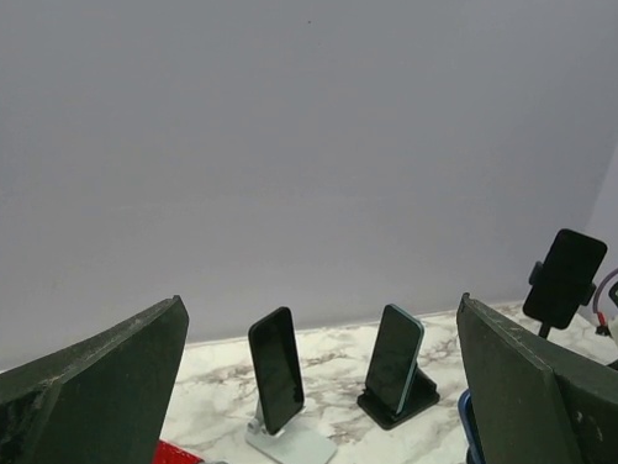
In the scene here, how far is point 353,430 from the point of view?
648 millimetres

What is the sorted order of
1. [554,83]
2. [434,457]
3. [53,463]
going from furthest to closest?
[554,83], [434,457], [53,463]

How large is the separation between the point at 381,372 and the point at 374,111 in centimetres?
38.4

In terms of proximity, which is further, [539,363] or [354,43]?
[354,43]

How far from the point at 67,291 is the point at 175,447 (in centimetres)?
29.2

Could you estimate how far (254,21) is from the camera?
0.636 metres

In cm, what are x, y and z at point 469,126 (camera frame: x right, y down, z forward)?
(26.6, -17.4, 78.9)

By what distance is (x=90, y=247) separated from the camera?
69.6 centimetres

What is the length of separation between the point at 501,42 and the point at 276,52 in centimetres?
35.8

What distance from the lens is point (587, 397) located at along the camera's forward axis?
7.1 centimetres

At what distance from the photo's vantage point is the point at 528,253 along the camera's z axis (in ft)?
3.121

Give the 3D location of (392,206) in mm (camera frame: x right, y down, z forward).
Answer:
(142, -42, 810)

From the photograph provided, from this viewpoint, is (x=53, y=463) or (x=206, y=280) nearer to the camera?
(x=53, y=463)

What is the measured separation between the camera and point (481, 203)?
0.863 metres

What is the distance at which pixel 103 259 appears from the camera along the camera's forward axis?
27.87 inches

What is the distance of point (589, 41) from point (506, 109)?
0.593ft

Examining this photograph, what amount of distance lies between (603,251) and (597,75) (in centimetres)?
35.7

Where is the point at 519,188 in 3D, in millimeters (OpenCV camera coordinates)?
(392, -81, 874)

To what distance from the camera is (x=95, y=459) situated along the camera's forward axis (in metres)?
0.097

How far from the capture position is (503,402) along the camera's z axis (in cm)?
10.5

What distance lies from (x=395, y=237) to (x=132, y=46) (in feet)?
1.614

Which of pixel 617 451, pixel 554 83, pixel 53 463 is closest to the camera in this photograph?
pixel 617 451
